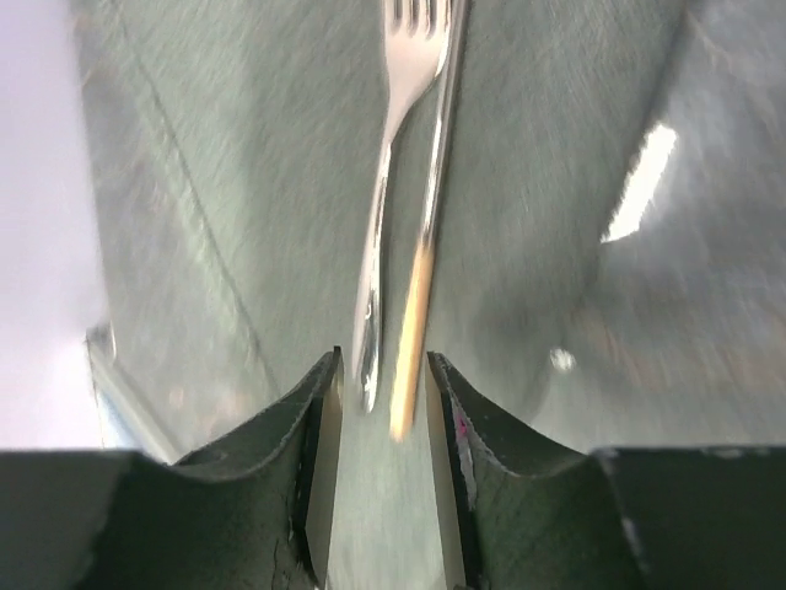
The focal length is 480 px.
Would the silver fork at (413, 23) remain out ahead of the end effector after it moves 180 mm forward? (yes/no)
no
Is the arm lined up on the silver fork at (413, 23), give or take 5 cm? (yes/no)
no
